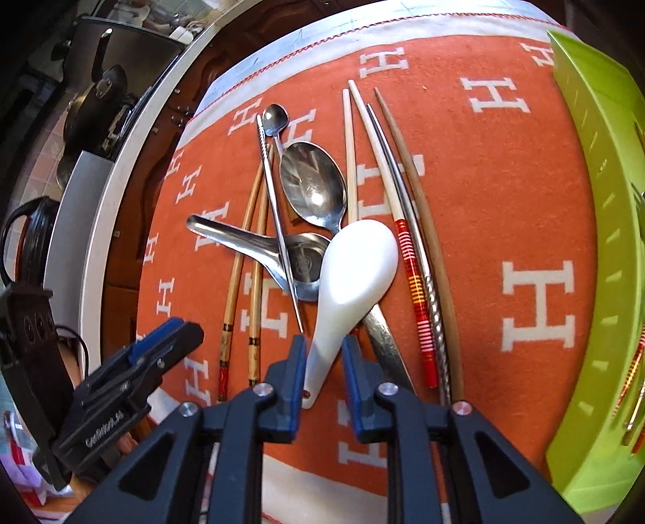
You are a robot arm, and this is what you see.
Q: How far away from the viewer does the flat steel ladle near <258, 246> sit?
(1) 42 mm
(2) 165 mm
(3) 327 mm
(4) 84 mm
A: (2)
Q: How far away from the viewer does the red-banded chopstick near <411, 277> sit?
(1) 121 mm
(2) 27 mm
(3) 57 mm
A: (1)
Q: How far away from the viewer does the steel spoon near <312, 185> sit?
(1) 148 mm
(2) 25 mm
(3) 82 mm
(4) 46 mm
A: (1)
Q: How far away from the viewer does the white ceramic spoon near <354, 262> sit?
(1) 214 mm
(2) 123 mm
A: (2)
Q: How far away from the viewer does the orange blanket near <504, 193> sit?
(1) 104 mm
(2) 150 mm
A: (1)
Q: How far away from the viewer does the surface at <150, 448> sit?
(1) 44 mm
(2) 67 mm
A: (1)
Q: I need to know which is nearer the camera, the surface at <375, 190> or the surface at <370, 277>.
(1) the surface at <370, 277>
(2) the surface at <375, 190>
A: (1)
